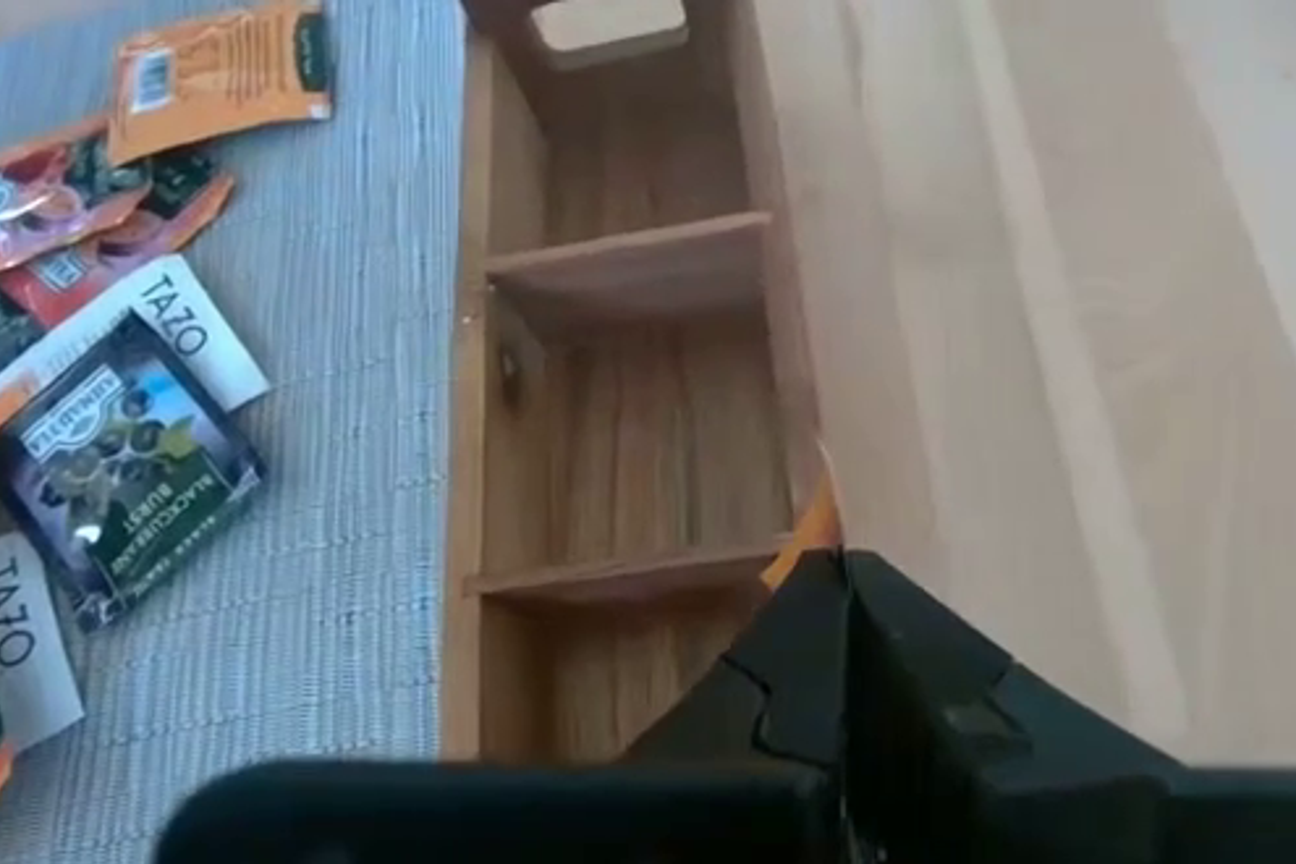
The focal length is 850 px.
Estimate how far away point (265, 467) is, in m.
0.242
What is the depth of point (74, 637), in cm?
23.1
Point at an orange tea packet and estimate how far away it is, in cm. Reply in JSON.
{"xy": [223, 74], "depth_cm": 29.8}
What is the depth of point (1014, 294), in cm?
22.8
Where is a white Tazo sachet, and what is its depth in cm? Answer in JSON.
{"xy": [161, 291], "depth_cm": 26.6}
